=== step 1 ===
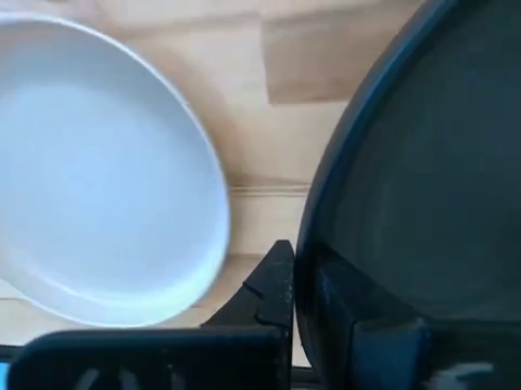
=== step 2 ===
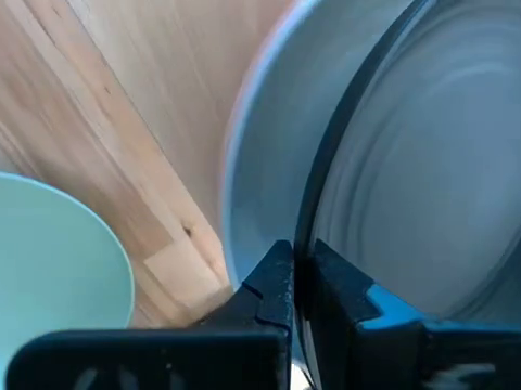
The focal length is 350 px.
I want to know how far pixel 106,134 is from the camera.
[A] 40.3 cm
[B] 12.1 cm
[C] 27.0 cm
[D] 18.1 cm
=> C
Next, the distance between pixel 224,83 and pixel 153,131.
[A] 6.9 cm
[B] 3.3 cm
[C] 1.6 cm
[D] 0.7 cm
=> A
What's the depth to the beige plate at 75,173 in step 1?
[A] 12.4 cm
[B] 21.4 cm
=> B
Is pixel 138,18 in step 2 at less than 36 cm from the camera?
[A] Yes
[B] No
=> A
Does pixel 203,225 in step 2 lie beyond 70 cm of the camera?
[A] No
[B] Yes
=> A
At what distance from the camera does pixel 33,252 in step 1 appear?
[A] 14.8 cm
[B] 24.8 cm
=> B
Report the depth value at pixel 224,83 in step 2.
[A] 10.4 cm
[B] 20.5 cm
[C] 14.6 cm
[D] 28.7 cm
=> D
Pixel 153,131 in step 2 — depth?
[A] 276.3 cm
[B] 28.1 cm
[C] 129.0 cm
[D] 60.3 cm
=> B
